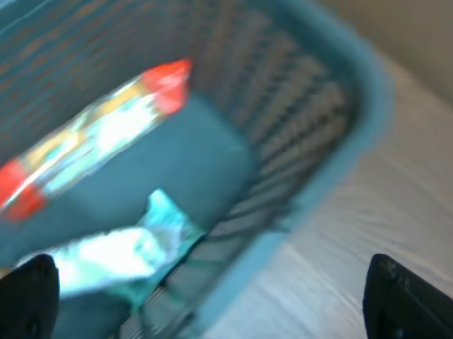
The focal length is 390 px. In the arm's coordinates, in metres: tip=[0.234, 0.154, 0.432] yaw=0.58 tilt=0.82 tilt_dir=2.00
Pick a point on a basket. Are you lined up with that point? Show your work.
Basket: at (346, 78)
Going straight down, the gripper lands at: (150, 280)
Gap right in the picture ≈ 0.153 m
Gap up in the picture ≈ 0.166 m
Picture right, in the arm's axes = (cos(yaw), sin(yaw)) = (cos(0.58), sin(0.58)) = (0.836, 0.548)
Picture up, in the arm's axes = (-sin(yaw), cos(yaw)) = (-0.548, 0.836)
Move = gap right × picture right + gap up × picture up = 0.153 × (0.836, 0.548) + 0.166 × (-0.548, 0.836) = (0.037, 0.223) m
New position = tip + move = (0.234, 0.154) + (0.037, 0.223) = (0.271, 0.377) m
Length of the move = √(0.037² + 0.223²) = 0.226 m
Lined up (within 0.02 m)? 0.226 ≥ 0.02, so no
